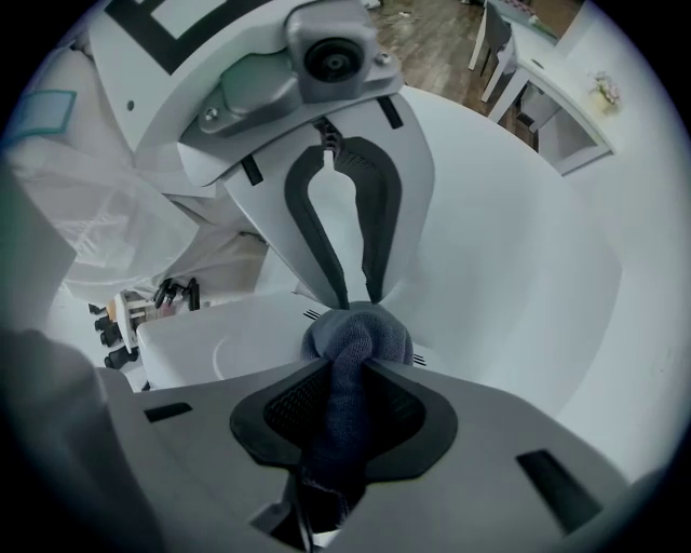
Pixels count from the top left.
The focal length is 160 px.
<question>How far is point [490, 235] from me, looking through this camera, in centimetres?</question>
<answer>22.9</answer>
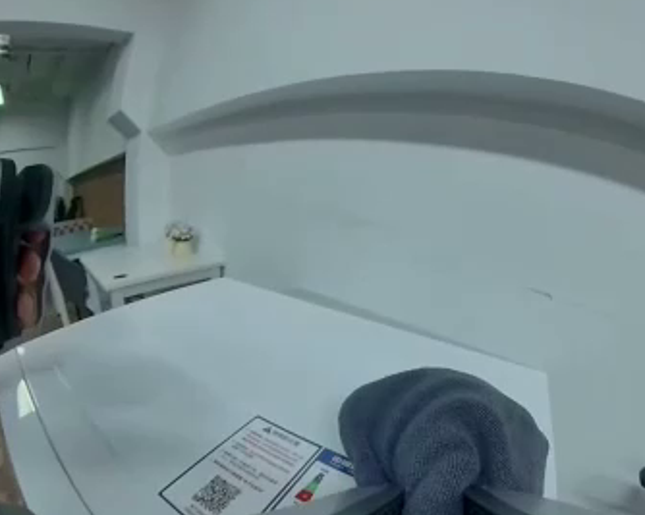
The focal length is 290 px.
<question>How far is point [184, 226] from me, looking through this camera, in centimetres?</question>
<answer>181.9</answer>
